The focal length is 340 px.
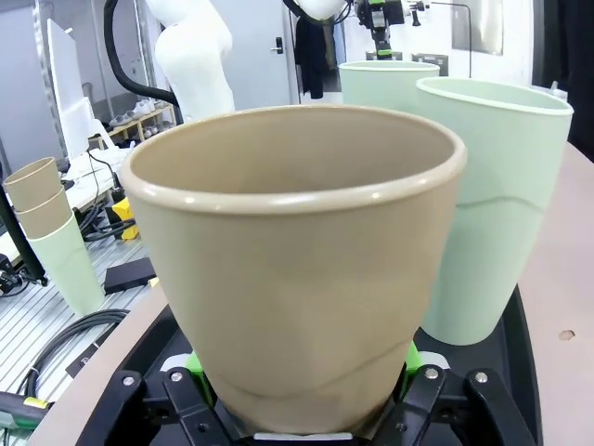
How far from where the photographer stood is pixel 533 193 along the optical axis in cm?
13.0

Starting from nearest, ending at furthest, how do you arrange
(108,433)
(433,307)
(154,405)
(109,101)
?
(108,433)
(154,405)
(433,307)
(109,101)

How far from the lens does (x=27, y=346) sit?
0.40 meters

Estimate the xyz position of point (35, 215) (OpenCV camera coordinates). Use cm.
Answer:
(-36.2, -2.3, 35.7)

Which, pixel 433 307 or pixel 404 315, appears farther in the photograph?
pixel 433 307

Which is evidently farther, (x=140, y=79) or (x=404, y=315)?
(x=140, y=79)

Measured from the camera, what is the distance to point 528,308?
0.22m

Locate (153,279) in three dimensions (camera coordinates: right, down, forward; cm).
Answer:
(-23.8, 7.6, 50.2)

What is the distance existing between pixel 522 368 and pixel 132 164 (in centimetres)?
22.5

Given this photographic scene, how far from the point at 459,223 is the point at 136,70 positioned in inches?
142.81

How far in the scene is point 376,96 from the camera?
23.4 centimetres

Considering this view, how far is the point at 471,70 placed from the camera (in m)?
3.14

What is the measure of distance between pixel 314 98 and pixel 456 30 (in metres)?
1.87

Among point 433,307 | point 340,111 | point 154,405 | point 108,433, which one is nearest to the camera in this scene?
point 108,433

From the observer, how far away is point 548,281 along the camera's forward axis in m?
0.24

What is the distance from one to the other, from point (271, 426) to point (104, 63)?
337.9cm

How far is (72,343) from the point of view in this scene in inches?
16.01

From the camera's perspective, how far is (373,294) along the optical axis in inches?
2.46

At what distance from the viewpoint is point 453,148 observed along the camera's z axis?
0.07 metres

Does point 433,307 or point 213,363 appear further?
point 433,307

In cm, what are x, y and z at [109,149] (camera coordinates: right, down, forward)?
(-63.4, -27.2, 96.1)

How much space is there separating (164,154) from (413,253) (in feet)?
0.24

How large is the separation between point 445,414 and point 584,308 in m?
0.23
